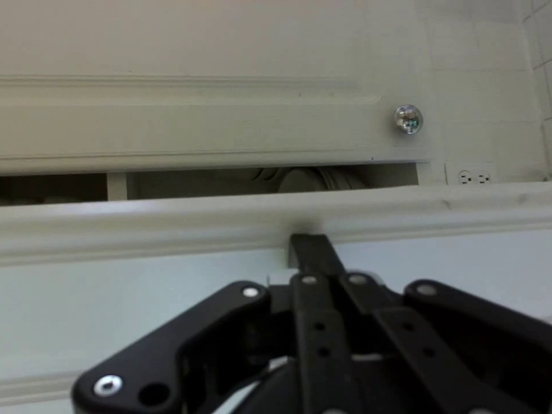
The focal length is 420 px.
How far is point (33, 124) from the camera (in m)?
0.373
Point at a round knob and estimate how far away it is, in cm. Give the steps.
Position in the image: (408, 119)
Edges: (405, 104), (412, 134)
Size in the image = √((412 − 405)² + (134 − 104)²) = 31 px
True size ≈ 3.2 cm
Distance from the camera = focal length × true size / size in the image = 420 × 3.2 / 31 = 43.4 cm
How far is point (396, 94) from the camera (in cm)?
44.6
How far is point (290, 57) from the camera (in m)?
0.431
